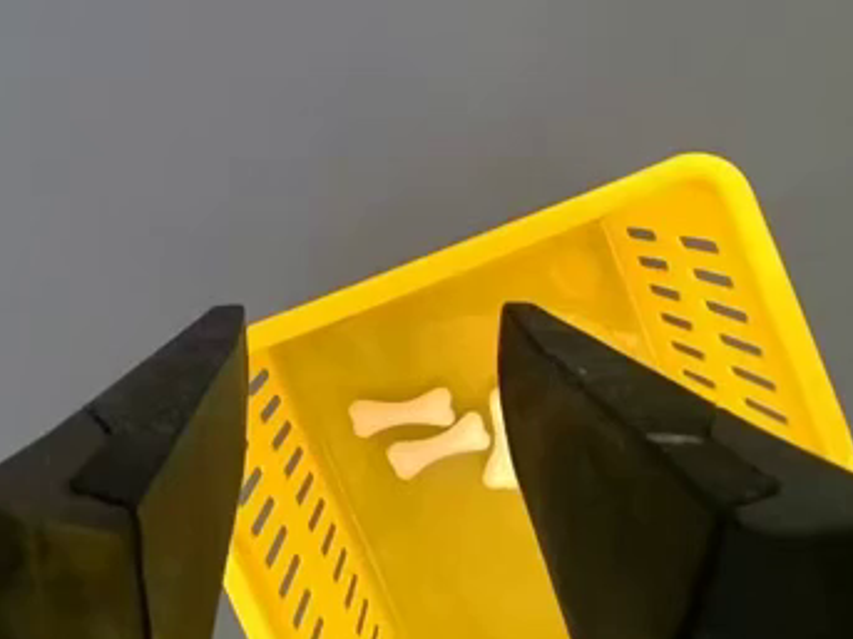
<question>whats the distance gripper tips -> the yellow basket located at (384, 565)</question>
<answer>Distance is 127 millimetres.</answer>
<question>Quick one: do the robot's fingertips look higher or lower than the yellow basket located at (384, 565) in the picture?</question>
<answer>The robot's fingertips are higher in the picture.</answer>
